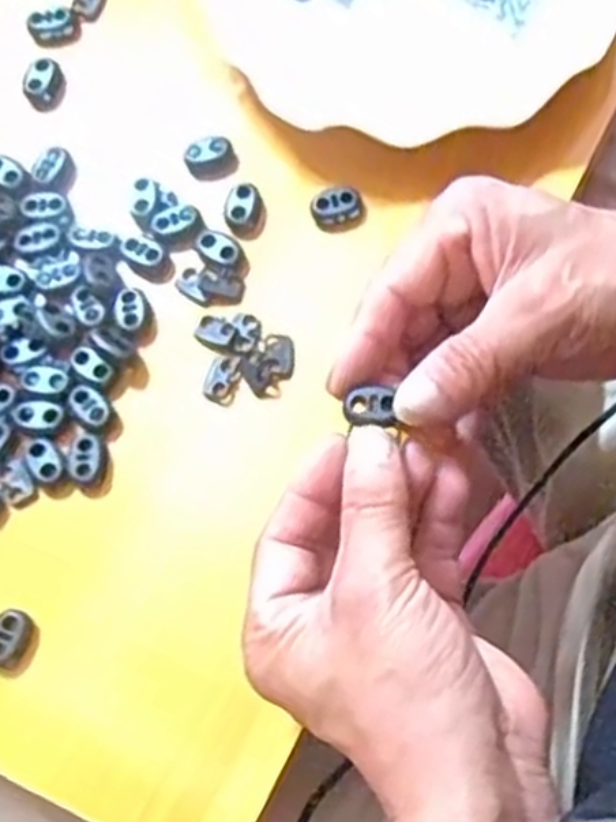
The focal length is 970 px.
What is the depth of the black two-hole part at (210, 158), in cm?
41.6
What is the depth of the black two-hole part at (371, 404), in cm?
33.5
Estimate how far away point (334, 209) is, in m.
0.40
